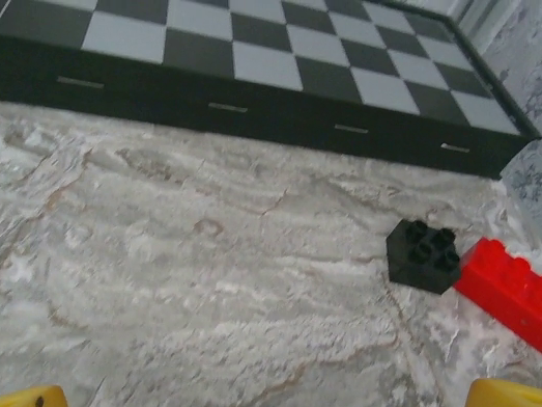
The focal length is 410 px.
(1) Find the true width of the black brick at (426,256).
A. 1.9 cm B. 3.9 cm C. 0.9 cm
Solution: B
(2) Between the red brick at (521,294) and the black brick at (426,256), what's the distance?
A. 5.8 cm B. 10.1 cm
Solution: A
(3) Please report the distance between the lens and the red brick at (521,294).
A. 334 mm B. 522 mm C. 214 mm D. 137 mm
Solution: C
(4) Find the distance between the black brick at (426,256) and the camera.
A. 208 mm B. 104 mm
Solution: A
